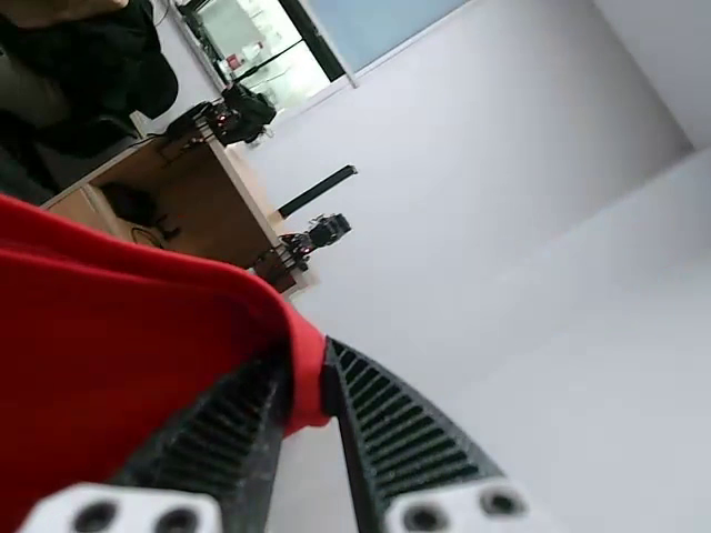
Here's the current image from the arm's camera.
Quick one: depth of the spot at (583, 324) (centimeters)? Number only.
145.5
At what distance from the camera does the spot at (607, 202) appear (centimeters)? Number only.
209.5
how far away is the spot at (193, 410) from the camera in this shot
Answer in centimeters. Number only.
9.5
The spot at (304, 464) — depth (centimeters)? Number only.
142.6
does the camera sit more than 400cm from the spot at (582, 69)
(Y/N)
N
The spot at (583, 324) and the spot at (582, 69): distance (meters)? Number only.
1.291
